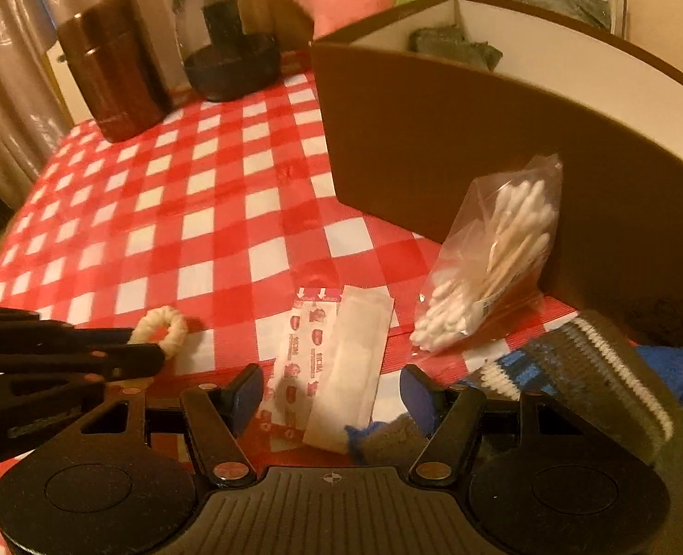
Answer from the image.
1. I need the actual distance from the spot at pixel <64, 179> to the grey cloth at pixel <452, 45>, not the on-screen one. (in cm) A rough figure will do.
47 cm
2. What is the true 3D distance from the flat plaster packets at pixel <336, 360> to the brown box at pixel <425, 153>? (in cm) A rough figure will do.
11 cm
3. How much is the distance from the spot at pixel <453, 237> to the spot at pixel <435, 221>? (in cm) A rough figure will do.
5 cm
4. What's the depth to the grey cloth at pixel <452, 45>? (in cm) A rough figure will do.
24 cm
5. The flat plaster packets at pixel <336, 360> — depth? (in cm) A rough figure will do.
17 cm
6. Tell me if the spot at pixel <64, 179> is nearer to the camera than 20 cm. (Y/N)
N
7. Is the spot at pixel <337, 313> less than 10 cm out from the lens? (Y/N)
N
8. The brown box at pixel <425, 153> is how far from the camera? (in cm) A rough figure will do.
16 cm
